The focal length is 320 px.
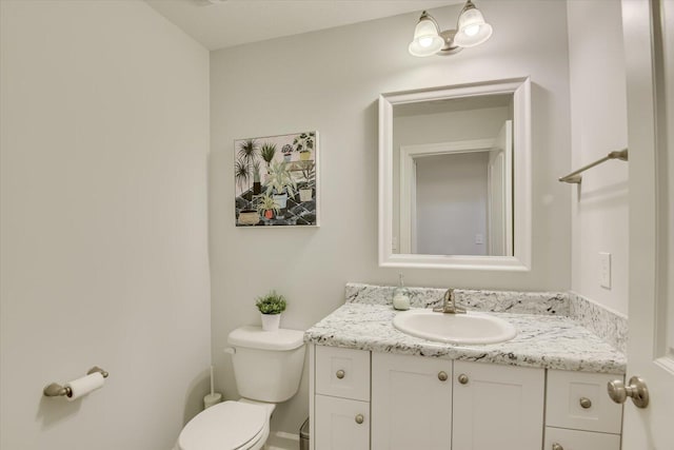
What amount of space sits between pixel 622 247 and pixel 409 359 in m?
0.78

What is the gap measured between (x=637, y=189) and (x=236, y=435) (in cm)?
153

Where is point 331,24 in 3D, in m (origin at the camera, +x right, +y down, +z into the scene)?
(-0.03, -1.08, 1.71)

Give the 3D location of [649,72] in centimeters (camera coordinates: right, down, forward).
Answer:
(58, -29, 59)

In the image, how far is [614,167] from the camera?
1.07 meters

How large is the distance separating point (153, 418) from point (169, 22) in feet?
6.56

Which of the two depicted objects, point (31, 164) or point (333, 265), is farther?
point (333, 265)

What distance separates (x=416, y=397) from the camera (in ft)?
3.55

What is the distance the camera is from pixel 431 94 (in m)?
1.55

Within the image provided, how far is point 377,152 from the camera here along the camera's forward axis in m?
1.65

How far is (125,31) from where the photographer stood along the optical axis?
1.42 meters

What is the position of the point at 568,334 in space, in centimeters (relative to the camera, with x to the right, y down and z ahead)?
(85, 40, 116)

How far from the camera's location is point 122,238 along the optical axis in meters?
1.40

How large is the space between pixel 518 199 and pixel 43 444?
206cm

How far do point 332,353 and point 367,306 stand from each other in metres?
0.46

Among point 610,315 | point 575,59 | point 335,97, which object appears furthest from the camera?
point 335,97

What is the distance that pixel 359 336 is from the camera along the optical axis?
115 centimetres

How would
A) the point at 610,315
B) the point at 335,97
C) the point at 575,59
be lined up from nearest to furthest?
1. the point at 610,315
2. the point at 575,59
3. the point at 335,97

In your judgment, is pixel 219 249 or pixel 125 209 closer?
pixel 125 209

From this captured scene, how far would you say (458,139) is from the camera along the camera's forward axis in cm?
153

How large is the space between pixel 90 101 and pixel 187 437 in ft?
4.62

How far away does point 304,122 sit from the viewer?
1776mm
